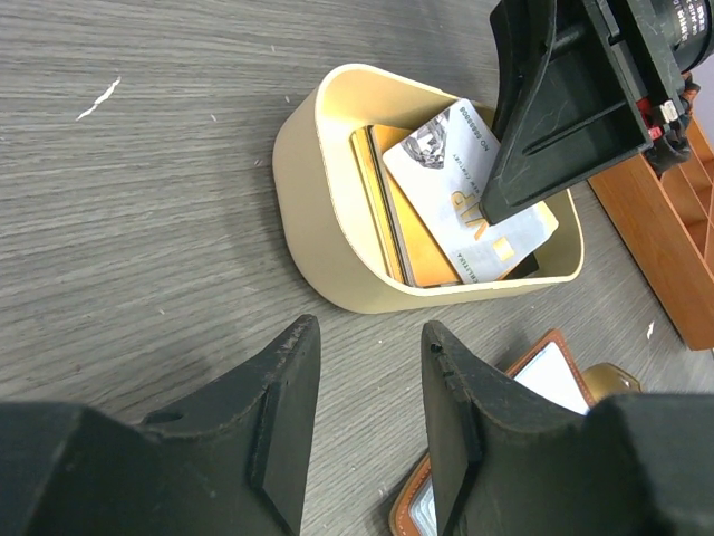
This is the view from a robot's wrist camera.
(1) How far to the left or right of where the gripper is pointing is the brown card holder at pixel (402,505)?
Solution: 13 mm to the right
